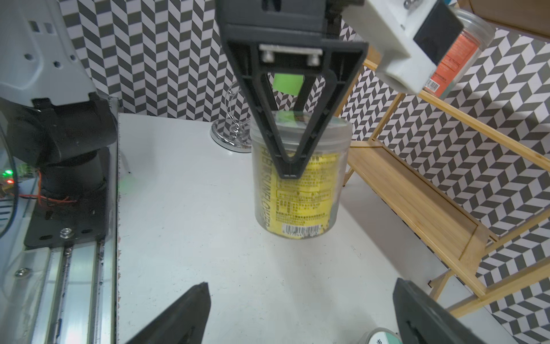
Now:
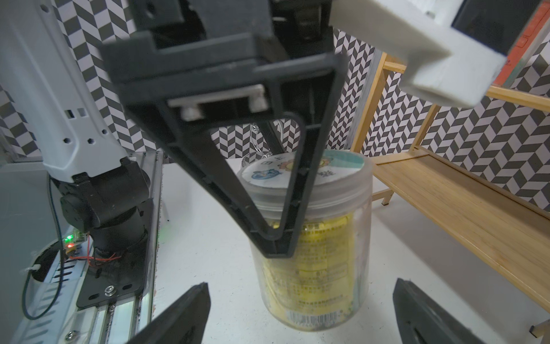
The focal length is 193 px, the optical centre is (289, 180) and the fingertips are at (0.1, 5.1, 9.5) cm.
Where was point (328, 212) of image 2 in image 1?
[327, 149]
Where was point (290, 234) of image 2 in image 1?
[303, 160]
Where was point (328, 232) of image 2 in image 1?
[324, 164]
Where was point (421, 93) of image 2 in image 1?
[389, 79]
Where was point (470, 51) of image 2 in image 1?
[420, 57]
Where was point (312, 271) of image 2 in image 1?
[309, 192]
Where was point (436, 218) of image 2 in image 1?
[381, 192]
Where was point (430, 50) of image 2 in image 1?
[399, 50]
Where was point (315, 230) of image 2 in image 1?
[316, 162]
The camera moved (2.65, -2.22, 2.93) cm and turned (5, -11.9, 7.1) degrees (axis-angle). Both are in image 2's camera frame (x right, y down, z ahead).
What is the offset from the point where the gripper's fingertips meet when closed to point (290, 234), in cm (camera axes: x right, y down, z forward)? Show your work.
Match in image 1: (303, 160)
Lens distortion: small, but non-square pixels can throw off triangulation
Depth ≈ 8.4 cm
Right of the camera ≈ 0.0 cm
Down from the camera ≈ 2.2 cm
From the fingertips = (right, down, depth) − fingertips = (0.0, 2.2, 8.4) − (0.1, 5.1, 9.5) = (-0.1, -2.9, -1.1) cm
Would the fingertips close on that exact spot? no
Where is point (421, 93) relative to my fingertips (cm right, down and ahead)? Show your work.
Match in image 1: (389, 79)
Lens distortion: small, but non-square pixels can throw off triangulation
Depth ≈ 9.2 cm
Right of the camera ≈ 6.2 cm
Down from the camera ≈ -3.9 cm
From the fingertips = (right, down, depth) − fingertips = (6.2, -3.9, 9.2) − (0.1, 5.1, 9.5) = (6.1, -9.0, -0.3) cm
Would the fingertips close on that exact spot? no
